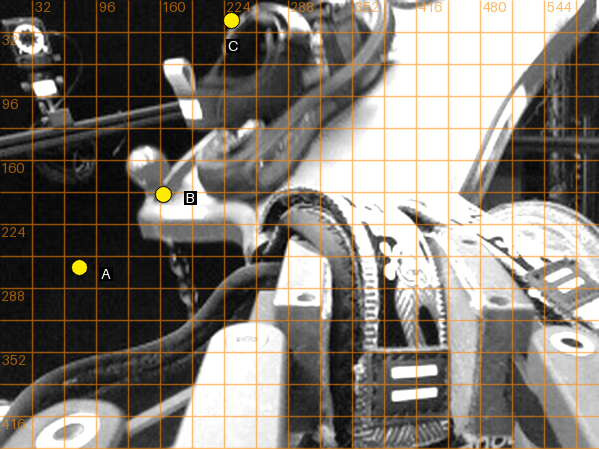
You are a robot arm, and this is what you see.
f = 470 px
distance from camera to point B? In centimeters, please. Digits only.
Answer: 36.7
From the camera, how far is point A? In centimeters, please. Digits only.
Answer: 121.6
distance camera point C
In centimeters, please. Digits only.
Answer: 132.9
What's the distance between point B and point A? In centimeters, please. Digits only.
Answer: 96.7
